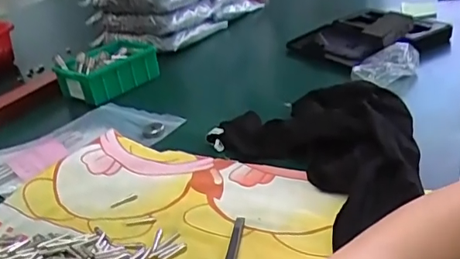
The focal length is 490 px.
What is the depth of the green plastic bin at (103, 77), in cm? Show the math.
Edge pixels: (61, 91), (156, 51)
True span: about 16.6 cm
Span in the image = sqrt((156 - 61)^2 + (91 - 51)^2) = 103 px
Distance from the camera = focal length * true span / span in the image = 490 * 16.6 / 103 = 79.0 cm
